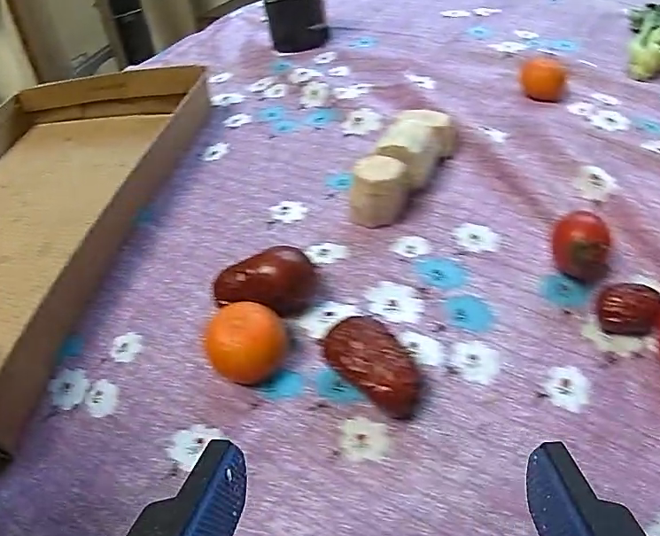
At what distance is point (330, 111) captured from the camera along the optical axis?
0.375 meters

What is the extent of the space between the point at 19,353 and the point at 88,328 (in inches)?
1.91

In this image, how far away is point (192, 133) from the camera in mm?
378

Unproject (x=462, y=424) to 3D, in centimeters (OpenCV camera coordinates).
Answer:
(4.9, 5.8, 19.2)

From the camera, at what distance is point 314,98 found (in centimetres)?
38.8

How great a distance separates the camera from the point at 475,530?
0.531 feet

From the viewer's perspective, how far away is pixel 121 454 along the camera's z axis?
204 mm

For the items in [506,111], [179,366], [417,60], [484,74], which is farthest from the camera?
[417,60]

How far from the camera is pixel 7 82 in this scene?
1.828 metres

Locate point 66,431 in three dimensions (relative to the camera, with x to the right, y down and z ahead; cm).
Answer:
(-12.0, 7.1, 21.7)

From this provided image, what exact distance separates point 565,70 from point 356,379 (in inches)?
10.79

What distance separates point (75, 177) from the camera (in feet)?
1.197

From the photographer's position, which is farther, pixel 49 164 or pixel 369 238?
pixel 49 164

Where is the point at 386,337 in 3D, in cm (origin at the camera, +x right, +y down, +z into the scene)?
(2.1, 2.6, 20.2)

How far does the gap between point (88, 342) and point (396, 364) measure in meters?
0.159

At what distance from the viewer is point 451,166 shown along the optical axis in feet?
1.006

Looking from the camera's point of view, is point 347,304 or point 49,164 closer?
point 347,304

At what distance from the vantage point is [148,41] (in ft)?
6.164

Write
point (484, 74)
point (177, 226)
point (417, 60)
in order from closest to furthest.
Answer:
1. point (177, 226)
2. point (484, 74)
3. point (417, 60)

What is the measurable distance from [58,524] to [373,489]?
0.128m

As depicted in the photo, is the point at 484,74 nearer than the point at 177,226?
No

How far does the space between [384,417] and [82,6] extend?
2350 mm

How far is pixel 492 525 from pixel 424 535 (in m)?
0.023
